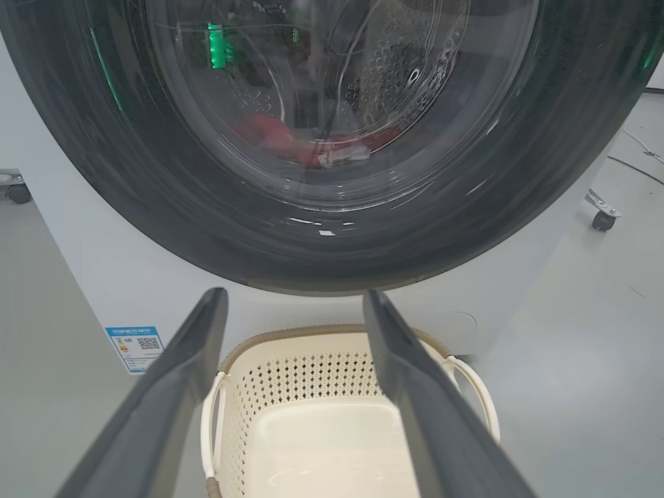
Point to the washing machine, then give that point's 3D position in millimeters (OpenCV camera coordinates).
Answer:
(88,277), at (-263, 31, 344)

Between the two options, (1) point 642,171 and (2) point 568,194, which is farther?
(1) point 642,171

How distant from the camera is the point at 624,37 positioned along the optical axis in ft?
0.78

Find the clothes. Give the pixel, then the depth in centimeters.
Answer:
(274, 134), 35.9 centimeters

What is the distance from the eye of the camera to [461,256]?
0.34 m

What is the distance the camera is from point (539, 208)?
0.32 meters

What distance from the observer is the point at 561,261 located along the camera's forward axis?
80.9cm

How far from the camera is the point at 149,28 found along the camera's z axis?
0.23 metres

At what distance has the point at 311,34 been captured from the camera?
0.978 ft

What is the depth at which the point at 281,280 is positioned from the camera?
33.0 centimetres

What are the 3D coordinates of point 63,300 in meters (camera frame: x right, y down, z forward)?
(-0.495, 0.097, 0.579)

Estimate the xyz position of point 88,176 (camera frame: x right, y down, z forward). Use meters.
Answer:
(-0.189, -0.057, 0.245)

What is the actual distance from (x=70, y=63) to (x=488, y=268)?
449 millimetres

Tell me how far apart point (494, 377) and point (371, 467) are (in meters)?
0.25

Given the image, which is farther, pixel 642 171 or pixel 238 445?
pixel 642 171

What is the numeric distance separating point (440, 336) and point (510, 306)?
0.10 m

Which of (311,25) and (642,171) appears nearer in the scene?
(311,25)

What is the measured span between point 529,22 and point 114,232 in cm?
40.5

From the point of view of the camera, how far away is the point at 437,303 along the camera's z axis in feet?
1.48
